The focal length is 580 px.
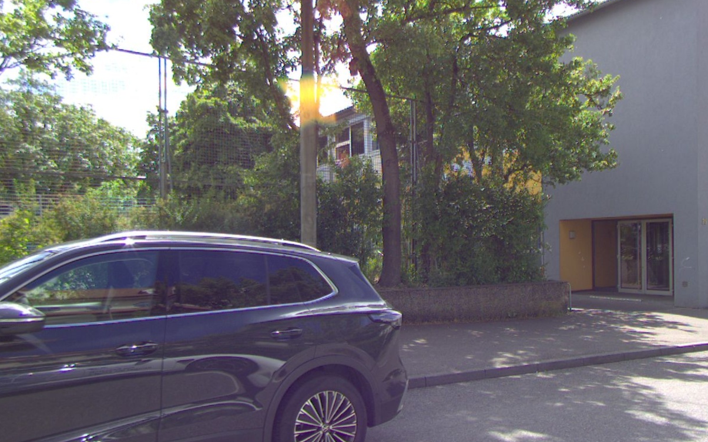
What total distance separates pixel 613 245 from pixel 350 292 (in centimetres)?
2007

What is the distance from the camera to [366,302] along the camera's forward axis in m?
4.25

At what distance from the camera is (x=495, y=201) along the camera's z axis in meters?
13.8

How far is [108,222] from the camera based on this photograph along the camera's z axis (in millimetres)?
9244

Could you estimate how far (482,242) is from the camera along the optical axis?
1452 cm

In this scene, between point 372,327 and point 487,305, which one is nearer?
point 372,327

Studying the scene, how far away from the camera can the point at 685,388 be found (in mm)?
6930

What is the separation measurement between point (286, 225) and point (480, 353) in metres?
4.29

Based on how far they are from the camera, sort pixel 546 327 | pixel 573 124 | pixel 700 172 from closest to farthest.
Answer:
pixel 546 327, pixel 573 124, pixel 700 172

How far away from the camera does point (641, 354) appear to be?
9.39 m

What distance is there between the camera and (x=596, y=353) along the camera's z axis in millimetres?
8845

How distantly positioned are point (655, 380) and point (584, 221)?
53.4 feet

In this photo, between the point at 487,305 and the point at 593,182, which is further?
the point at 593,182

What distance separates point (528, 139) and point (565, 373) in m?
5.47

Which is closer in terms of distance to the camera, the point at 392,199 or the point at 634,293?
the point at 392,199

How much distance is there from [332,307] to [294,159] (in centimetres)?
663

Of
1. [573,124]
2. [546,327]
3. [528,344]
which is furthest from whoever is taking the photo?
[573,124]

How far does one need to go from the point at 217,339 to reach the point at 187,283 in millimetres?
751

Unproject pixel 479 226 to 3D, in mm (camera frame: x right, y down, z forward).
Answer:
(2864, 120, 13355)

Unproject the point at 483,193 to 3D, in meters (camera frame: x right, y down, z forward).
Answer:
(3.10, -0.62, 13.98)

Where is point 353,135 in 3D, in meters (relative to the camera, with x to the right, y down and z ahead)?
(-0.02, -1.81, 12.89)

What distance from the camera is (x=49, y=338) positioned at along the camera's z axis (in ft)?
9.96

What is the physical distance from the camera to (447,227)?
1325cm
